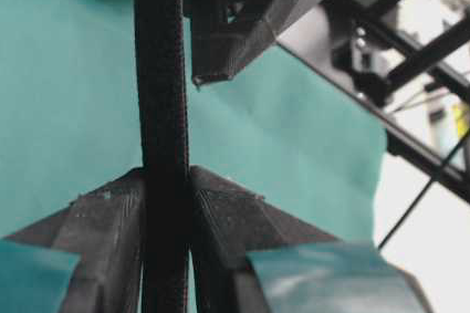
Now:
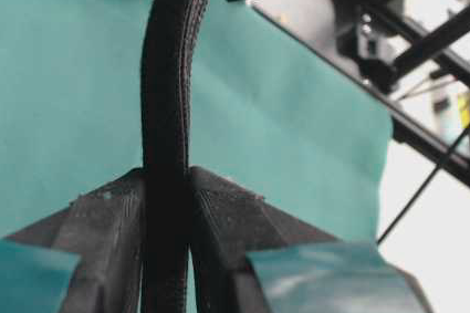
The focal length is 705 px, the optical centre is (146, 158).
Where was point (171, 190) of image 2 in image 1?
moved
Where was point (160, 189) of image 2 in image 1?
moved
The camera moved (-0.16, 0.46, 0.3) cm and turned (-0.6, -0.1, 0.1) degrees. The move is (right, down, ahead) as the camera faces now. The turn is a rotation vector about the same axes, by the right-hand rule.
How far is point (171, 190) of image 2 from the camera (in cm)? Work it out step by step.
Same point in image 1: it moved, so can't triangulate
Estimated depth ≈ 14.7 cm
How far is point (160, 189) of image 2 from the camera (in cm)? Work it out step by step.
Same point in image 1: it moved, so can't triangulate
Estimated depth ≈ 14.7 cm
